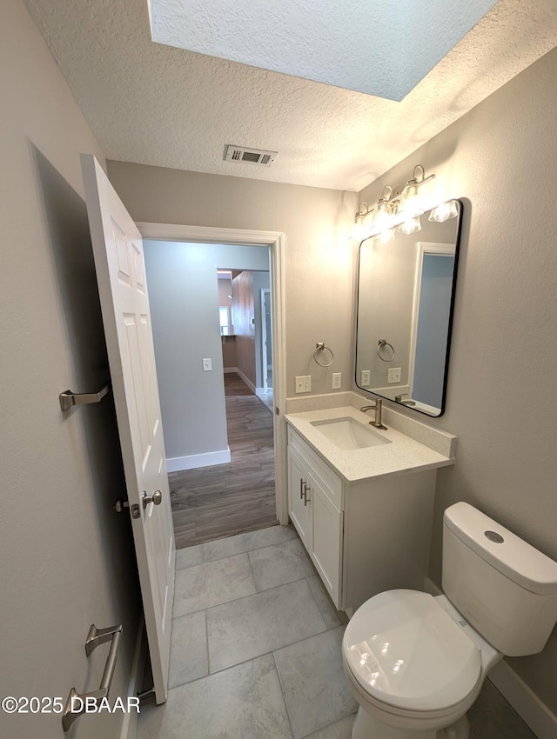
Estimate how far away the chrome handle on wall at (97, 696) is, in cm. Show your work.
Endpoints: (100, 628), (66, 733)
Actual size ≈ 27.0 cm
Size in pixels = √((100 − 66)² + (733 − 628)²) = 110 px
Focal length ≈ 280 px
Distance from the camera = focal length × actual size ÷ size in pixels = 280 × 27.0 ÷ 110 = 68.7 cm
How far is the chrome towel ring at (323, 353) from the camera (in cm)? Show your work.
Endpoints: (323, 342), (323, 368)
Actual size ≈ 18.0 cm
Size in pixels = 368 − 342 = 26 px
Distance from the camera = focal length × actual size ÷ size in pixels = 280 × 18.0 ÷ 26 = 193.8 cm
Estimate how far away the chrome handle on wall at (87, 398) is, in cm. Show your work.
Endpoints: (59, 403), (109, 390)
Actual size ≈ 14.6 cm
Size in pixels = √((109 − 59)² + (403 − 390)²) = 52 px
Distance from the camera = focal length × actual size ÷ size in pixels = 280 × 14.6 ÷ 52 = 78.6 cm
